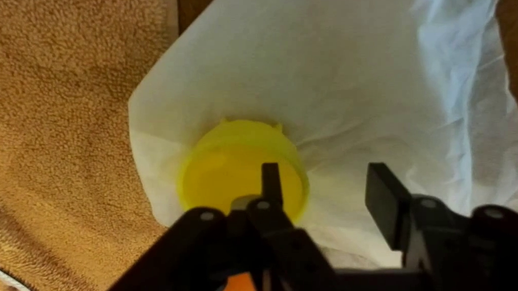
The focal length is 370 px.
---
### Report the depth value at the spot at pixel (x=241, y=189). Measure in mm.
171 millimeters

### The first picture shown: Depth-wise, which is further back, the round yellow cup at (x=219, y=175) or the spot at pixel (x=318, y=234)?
The spot at pixel (x=318, y=234)

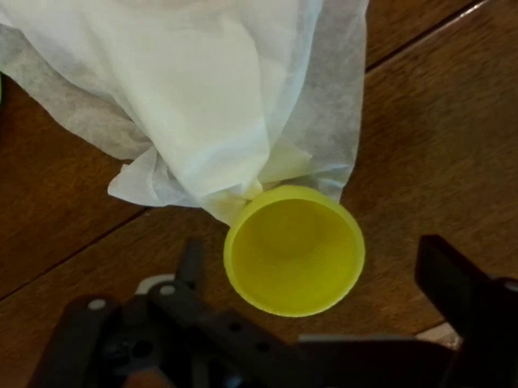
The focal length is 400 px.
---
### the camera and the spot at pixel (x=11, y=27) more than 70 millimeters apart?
Yes

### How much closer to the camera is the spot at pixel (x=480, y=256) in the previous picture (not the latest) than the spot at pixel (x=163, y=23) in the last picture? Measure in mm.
41 millimeters

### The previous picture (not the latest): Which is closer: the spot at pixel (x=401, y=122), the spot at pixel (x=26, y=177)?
The spot at pixel (x=401, y=122)

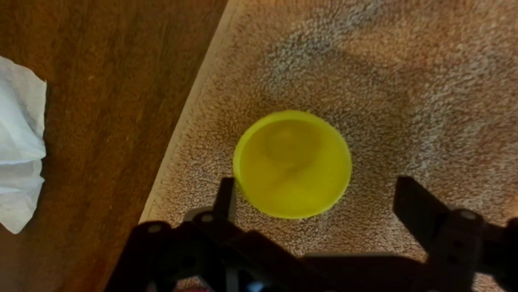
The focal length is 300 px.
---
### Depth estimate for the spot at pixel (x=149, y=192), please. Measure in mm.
211 millimeters

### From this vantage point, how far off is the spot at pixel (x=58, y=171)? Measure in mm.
210 millimeters

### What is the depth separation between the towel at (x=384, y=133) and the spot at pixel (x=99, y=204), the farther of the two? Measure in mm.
41 millimeters

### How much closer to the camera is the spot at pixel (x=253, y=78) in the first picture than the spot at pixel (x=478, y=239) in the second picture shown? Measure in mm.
44 millimeters

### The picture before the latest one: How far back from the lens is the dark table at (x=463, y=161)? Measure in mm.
195 millimeters

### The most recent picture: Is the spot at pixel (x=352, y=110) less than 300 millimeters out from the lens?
Yes

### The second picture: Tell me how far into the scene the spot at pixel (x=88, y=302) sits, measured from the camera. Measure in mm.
105 millimeters

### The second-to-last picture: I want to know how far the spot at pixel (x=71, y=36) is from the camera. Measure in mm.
148 millimeters

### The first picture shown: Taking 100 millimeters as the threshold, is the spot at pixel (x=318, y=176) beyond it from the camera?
Yes

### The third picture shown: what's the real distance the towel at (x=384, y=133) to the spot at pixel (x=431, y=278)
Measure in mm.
115 millimeters

